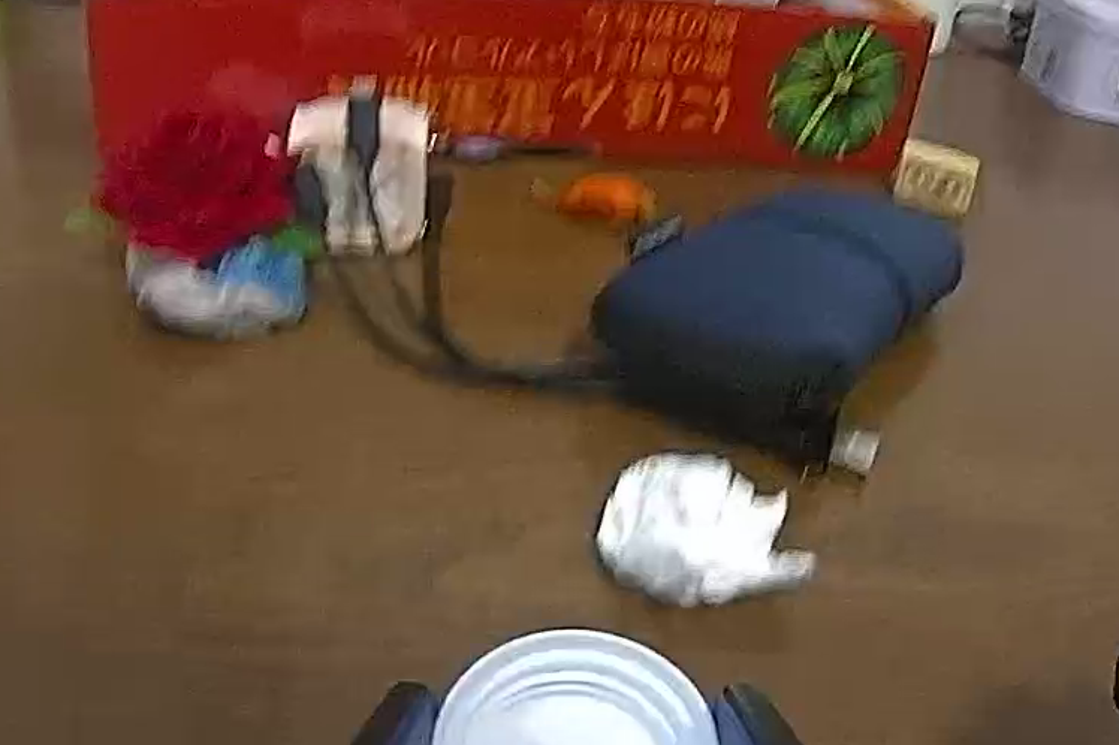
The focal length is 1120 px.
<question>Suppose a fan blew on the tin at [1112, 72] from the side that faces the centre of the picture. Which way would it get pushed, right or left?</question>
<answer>right</answer>
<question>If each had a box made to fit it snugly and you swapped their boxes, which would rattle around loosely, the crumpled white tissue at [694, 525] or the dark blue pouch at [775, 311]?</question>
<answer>the crumpled white tissue</answer>
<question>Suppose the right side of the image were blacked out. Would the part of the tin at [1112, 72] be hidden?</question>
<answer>yes</answer>
